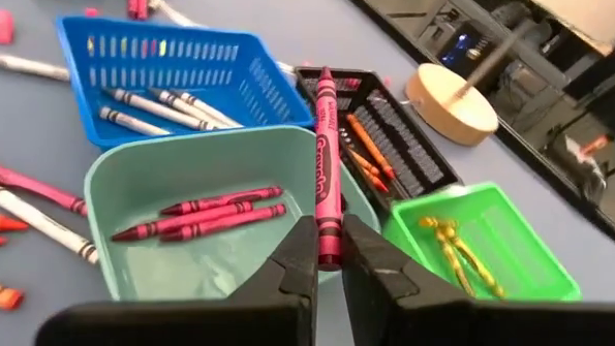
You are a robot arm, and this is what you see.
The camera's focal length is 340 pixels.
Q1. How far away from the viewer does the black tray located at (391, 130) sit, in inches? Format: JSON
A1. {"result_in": 13.8}

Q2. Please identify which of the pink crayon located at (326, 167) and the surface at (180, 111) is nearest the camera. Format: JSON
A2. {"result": "pink crayon located at (326, 167)"}

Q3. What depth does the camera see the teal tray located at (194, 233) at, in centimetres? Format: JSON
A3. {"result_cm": 21.5}

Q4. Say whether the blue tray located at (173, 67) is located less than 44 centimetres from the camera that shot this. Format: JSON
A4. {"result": true}

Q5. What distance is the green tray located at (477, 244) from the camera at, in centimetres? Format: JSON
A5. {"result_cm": 33.3}

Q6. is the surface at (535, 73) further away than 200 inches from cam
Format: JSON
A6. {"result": false}

